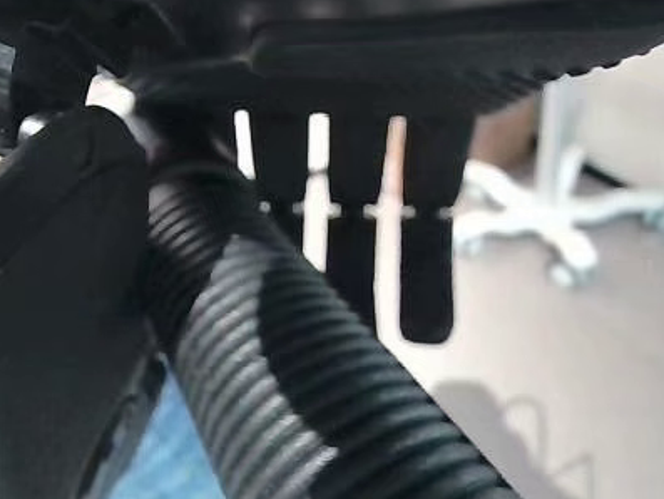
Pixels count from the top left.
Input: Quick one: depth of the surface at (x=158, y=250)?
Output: About 7.3 cm.
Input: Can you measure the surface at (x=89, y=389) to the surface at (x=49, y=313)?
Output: My estimate is 1.5 cm.
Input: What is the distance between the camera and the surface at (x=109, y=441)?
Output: Maybe 7.5 cm.
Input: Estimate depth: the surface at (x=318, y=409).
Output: Roughly 5.7 cm.
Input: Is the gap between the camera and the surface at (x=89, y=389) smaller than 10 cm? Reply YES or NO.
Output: YES
